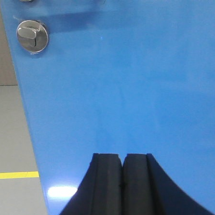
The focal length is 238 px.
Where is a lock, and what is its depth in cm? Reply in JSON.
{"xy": [32, 36], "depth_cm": 38.8}
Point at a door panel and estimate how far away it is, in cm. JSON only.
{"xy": [170, 86], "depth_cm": 43.6}
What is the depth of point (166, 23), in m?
0.388
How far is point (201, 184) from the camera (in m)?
0.542
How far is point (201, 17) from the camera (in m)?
0.383
